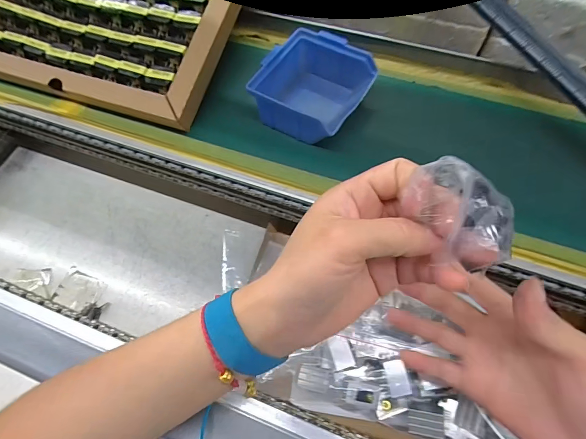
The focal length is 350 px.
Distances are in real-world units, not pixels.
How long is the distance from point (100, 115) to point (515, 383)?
0.438 m

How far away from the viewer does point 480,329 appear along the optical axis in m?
0.253

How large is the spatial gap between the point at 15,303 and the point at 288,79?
1.079ft

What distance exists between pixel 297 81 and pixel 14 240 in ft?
1.346

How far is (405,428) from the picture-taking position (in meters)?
0.315

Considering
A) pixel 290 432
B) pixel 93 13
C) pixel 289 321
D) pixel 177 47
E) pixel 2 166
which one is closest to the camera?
pixel 289 321

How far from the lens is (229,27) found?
36.9 cm

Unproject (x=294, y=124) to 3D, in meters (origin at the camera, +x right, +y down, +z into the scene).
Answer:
(0.001, -0.092, 0.332)

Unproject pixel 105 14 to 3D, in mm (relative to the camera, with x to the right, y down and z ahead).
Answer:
(-207, -227, 382)

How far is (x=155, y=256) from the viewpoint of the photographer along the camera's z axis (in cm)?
42.7

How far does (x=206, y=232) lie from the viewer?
0.433m

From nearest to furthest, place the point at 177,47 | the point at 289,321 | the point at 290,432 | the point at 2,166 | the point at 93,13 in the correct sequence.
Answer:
the point at 289,321 → the point at 290,432 → the point at 177,47 → the point at 93,13 → the point at 2,166

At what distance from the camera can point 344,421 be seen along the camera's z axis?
0.331 metres

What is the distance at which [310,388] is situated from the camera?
0.346 meters

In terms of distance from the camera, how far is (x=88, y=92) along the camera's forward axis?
0.356m

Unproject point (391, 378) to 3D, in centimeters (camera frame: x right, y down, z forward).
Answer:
(9.0, 14.5, 31.6)

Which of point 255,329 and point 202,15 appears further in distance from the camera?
point 202,15

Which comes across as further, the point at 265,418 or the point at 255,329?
the point at 265,418

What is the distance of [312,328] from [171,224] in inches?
12.22

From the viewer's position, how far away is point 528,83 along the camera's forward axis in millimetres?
356

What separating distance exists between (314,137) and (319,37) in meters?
0.106

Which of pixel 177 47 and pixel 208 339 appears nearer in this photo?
pixel 208 339

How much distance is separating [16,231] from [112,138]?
0.679 feet
